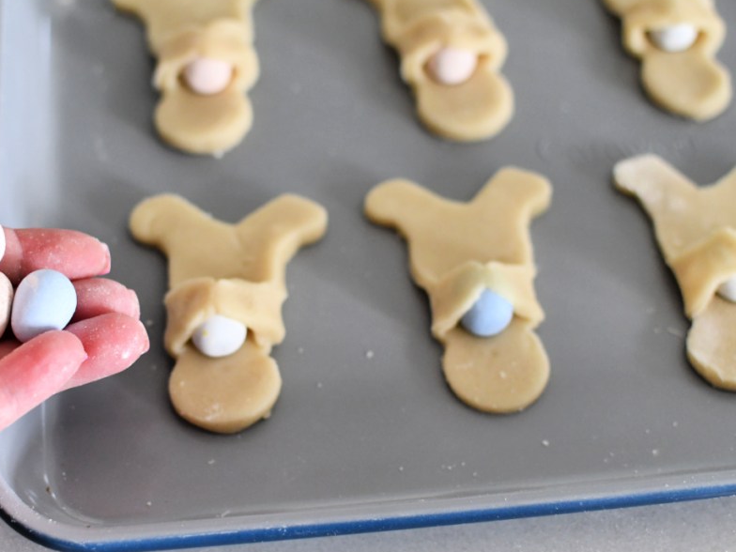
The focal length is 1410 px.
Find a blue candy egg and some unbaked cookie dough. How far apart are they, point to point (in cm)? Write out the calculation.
Blue candy egg: pixel (42, 303), depth ≈ 37.1 cm
Unbaked cookie dough: pixel (477, 282), depth ≈ 40.6 cm
Offset in the image plane ≈ 12.0 cm
Depth offset = 40.6 - 37.1 = 3.5 cm
Straight-line distance = √(offset in the image plane² + depth offset²) = √(12.0² + 3.5²) = 12.5 cm
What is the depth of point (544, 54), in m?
0.489
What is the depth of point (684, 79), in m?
0.470
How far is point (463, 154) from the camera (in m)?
0.461
